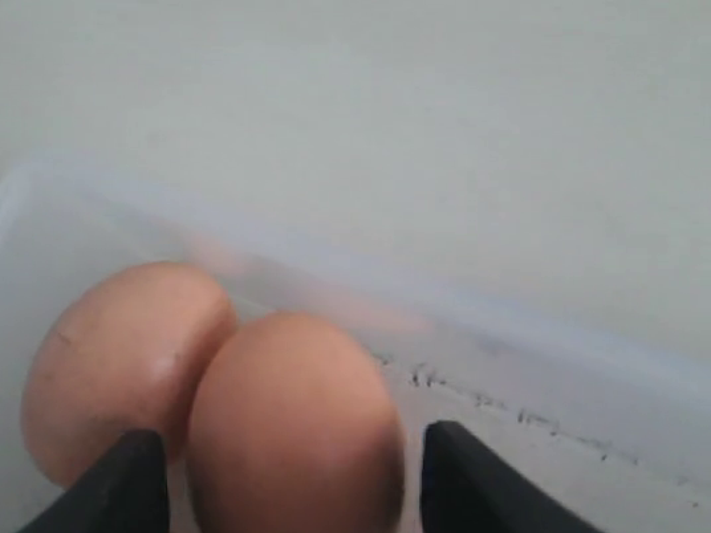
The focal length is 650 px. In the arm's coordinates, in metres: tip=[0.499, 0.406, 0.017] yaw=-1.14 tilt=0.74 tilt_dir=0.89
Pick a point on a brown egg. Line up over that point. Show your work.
Brown egg: at (296, 456)
Going straight down, the gripper lands at: (293, 476)
Offset right in the image ≈ 0.003 m
Offset up in the image ≈ 0.003 m
Image right, in the arm's axes = (cos(yaw), sin(yaw)) = (cos(-1.14), sin(-1.14)) = (0.418, -0.909)
Image up, in the arm's axes = (-sin(yaw), cos(yaw)) = (0.909, 0.418)
Move = offset right * image right + offset up * image up = 0.003 * (0.418, -0.909) + 0.003 * (0.909, 0.418) = (0.004, -0.001) m
New position = tip + move = (0.499, 0.406) + (0.004, -0.001) = (0.503, 0.405) m
Length of the move = sqrt(0.004^2 + (-0.001)^2) = 0.004 m
Lined up before moving (within 0.02 m)? 0.004 < 0.02, so yes
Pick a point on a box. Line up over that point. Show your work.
Box: at (600, 416)
Going straight down, the gripper lands at: (293, 476)
Offset right in the image ≈ 0.055 m
Offset up in the image ≈ 0.013 m
Image right, in the arm's axes = (cos(yaw), sin(yaw)) = (cos(-1.14), sin(-1.14)) = (0.418, -0.909)
Image up, in the arm's axes = (-sin(yaw), cos(yaw)) = (0.909, 0.418)
Move = offset right * image right + offset up * image up = 0.055 * (0.418, -0.909) + 0.013 * (0.909, 0.418) = (0.035, -0.045) m
New position = tip + move = (0.499, 0.406) + (0.035, -0.045) = (0.534, 0.361) m
Length of the move = sqrt(0.035^2 + (-0.045)^2) = 0.057 m
Lined up before moving (within 0.02 m)? 0.057 >= 0.02, so no
